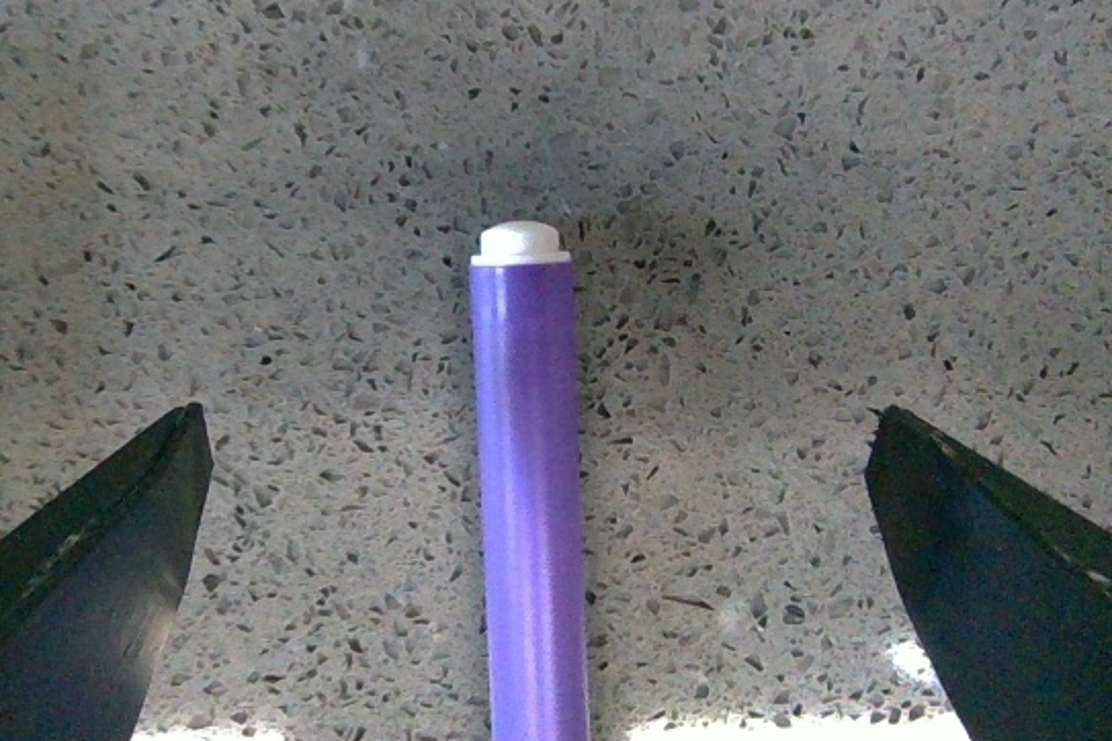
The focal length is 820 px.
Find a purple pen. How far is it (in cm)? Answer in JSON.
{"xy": [523, 275], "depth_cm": 12.0}
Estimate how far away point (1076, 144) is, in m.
0.132
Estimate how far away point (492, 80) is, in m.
0.132
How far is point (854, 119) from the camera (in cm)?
13.2
